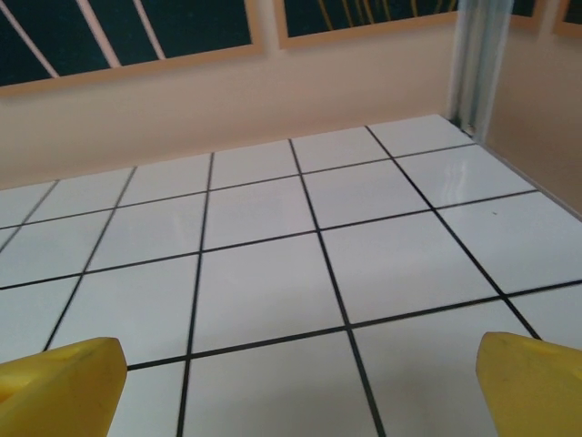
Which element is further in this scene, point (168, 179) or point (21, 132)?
point (21, 132)

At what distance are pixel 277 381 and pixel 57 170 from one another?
43.5 cm

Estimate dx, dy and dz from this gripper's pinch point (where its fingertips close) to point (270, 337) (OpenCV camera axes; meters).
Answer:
(-0.015, 0.037, 0.130)

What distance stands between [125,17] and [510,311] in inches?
18.16

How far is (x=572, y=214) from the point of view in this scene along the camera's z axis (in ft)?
0.908

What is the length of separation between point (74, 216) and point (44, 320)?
14.7 centimetres

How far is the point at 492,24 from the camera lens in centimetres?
41.1

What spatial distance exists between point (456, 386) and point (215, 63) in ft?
1.348

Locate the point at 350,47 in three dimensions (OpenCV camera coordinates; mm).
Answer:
(74, -215, 440)

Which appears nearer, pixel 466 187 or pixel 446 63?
pixel 466 187

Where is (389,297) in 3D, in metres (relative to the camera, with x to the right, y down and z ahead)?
(0.065, 0.049, 0.236)

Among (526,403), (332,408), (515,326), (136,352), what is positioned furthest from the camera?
(136,352)

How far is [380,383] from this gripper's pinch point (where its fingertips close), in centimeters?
11.9

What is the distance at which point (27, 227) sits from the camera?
37.1 cm

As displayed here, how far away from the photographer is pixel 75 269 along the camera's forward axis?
304 mm

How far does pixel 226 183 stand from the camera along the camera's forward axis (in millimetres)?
388

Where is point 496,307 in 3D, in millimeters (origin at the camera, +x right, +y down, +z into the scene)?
(126, 52, 219)

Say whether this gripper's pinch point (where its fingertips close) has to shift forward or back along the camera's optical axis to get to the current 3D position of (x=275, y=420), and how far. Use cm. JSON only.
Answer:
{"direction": "forward", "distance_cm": 8.9}

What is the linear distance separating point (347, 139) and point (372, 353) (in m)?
0.293

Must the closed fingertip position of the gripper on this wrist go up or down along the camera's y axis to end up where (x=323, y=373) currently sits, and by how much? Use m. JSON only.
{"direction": "down", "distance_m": 0.050}

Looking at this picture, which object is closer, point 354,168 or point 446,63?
point 354,168

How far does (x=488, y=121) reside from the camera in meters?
0.461

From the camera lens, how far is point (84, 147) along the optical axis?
464 millimetres

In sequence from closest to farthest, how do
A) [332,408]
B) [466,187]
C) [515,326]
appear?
[332,408]
[515,326]
[466,187]

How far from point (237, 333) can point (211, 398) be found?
42 mm

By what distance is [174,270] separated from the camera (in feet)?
0.935

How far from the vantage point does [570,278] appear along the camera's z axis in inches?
9.01
